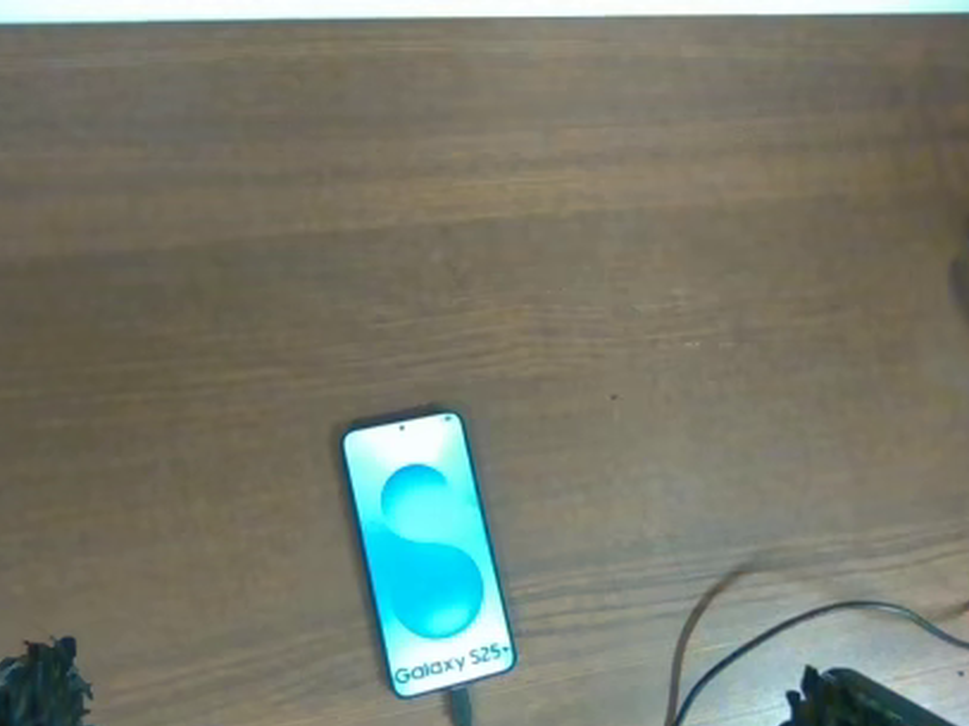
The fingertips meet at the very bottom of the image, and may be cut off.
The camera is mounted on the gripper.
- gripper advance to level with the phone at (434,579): 29.8 cm
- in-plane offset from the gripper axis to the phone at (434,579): left: 1.1 cm, then down: 20.6 cm
